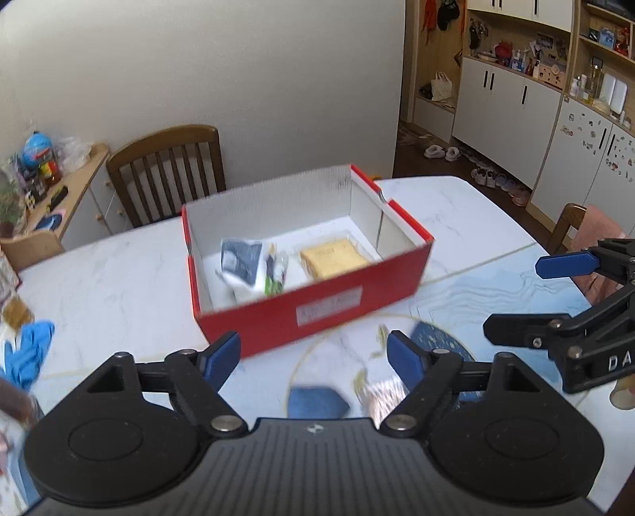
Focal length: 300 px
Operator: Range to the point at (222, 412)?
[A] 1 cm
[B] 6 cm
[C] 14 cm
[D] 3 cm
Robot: B
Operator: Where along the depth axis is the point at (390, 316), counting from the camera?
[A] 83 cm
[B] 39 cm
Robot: B
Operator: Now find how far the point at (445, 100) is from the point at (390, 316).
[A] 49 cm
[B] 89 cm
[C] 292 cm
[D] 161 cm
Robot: C
